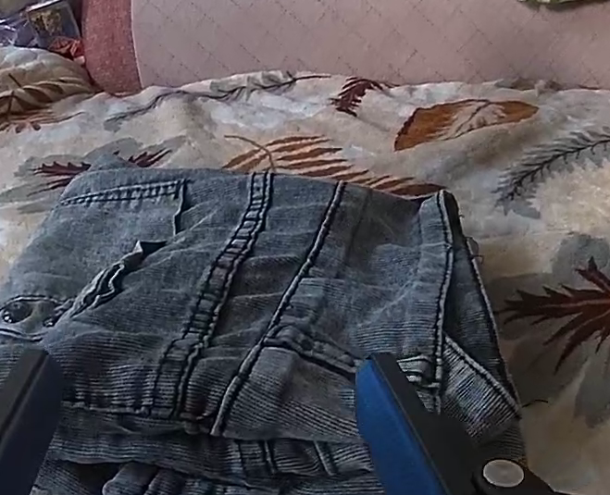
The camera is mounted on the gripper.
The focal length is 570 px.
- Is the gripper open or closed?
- Open
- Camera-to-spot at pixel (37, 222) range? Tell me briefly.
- The camera is 37.6 cm from the spot at pixel (37, 222).
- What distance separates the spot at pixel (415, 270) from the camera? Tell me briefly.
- 25.8 cm from the camera.
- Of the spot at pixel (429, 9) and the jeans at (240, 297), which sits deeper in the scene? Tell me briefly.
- That would be the spot at pixel (429, 9).
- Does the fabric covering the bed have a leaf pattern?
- Yes
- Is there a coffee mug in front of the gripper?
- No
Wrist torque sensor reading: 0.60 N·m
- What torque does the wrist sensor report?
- 0.60 N·m
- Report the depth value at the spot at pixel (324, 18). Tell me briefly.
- I'd say 60.7 cm.
